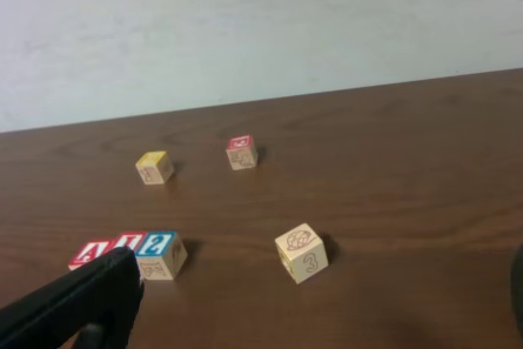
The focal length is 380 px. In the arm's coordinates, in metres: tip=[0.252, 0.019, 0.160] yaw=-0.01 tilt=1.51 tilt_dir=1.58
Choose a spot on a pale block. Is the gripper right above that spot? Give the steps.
Pale block: pixel (300, 243)
Spot straight below the gripper: below the picture
Offset right in the picture ~ -0.046 m
Offset up in the picture ~ 0.159 m
Picture right, in the arm's axes = (cos(yaw), sin(yaw)) = (cos(-0.01), sin(-0.01)) = (1.000, -0.010)
Picture up, in the arm's axes = (-sin(yaw), cos(yaw)) = (0.010, 1.000)
Move = offset right * picture right + offset up * picture up = -0.046 * (1.000, -0.010) + 0.159 * (0.010, 1.000) = (-0.044, 0.159) m
Target = tip + move = (0.252, 0.019) + (-0.044, 0.159) = (0.208, 0.178) m
Length of the move = sqrt((-0.044)**2 + 0.159**2) = 0.165 m
Lined up (within 0.02 m)? 0.165 >= 0.02, so no
